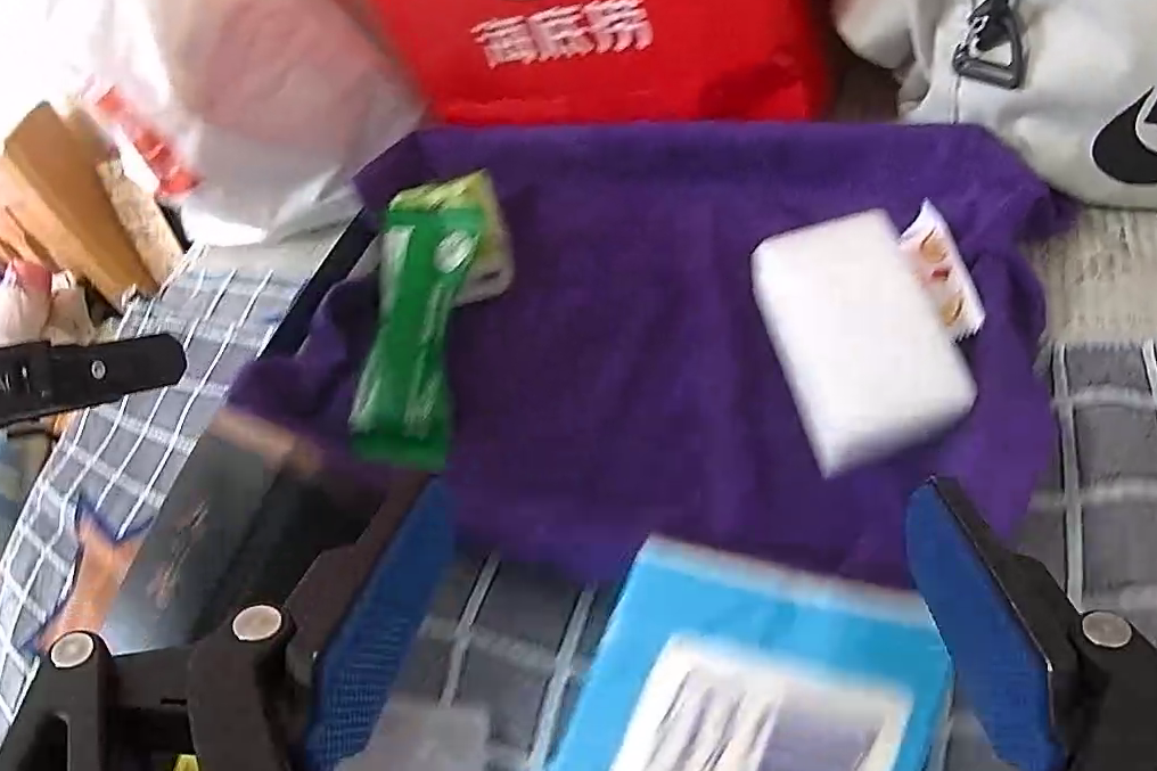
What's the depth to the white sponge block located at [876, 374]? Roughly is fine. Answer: approx. 21 cm
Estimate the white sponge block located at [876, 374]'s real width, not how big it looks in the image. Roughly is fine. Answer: approx. 5 cm
